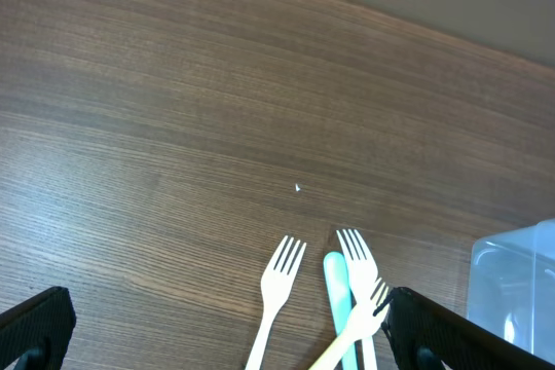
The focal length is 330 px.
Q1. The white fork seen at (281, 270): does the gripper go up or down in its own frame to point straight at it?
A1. In the gripper's frame, the vertical direction toward the white fork seen at (281, 270) is down.

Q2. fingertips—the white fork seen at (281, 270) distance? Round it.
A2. The gap between the jaw tips and the white fork seen at (281, 270) is about 0.21 m.

